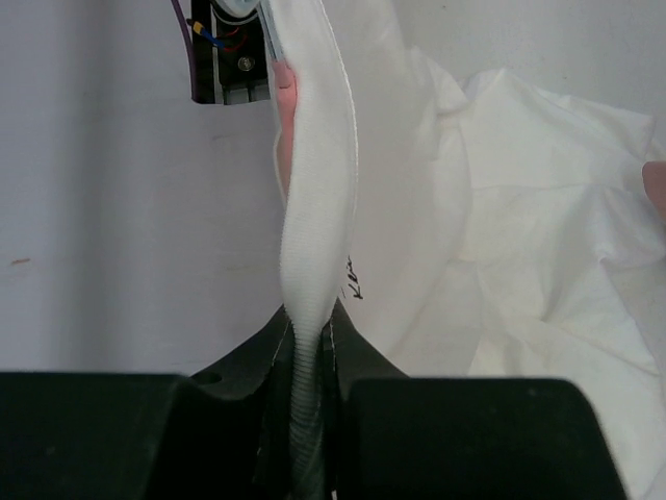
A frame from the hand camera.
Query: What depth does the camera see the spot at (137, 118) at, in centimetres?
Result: I'd say 48.7 centimeters.
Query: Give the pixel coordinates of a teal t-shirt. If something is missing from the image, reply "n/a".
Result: n/a
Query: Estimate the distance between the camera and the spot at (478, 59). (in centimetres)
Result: 44.1 centimeters.
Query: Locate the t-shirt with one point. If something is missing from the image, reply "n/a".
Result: (312, 209)
